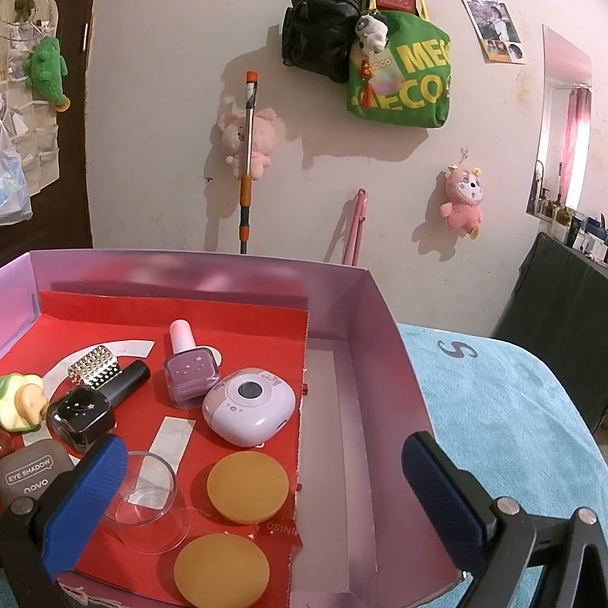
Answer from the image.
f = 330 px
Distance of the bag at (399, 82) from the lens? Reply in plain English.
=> In this image, the depth of the bag at (399, 82) is roughly 671 mm.
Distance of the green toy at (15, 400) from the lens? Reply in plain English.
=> In this image, the depth of the green toy at (15, 400) is roughly 157 mm.
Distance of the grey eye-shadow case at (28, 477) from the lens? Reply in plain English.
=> In this image, the depth of the grey eye-shadow case at (28, 477) is roughly 127 mm.
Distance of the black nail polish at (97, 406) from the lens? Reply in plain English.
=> In this image, the depth of the black nail polish at (97, 406) is roughly 176 mm.
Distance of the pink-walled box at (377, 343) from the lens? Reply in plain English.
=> In this image, the depth of the pink-walled box at (377, 343) is roughly 200 mm.
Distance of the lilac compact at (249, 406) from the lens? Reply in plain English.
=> In this image, the depth of the lilac compact at (249, 406) is roughly 177 mm.
